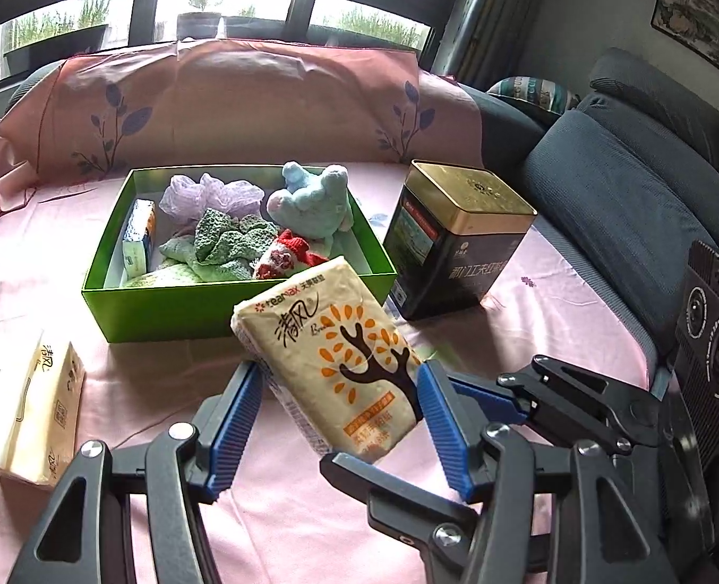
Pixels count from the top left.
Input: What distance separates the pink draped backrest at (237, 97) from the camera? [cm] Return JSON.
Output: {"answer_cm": 47.2}
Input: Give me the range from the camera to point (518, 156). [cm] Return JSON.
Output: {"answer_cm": 84.0}
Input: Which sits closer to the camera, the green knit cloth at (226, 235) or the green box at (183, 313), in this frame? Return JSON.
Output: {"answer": "green box"}
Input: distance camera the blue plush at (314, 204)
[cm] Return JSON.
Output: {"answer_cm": 33.3}
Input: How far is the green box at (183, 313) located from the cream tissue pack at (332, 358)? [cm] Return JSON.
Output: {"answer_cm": 18.2}
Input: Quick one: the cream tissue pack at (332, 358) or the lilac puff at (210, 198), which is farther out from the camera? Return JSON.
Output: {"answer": "lilac puff"}
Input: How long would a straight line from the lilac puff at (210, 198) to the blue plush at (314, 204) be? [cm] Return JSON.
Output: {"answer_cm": 10.8}
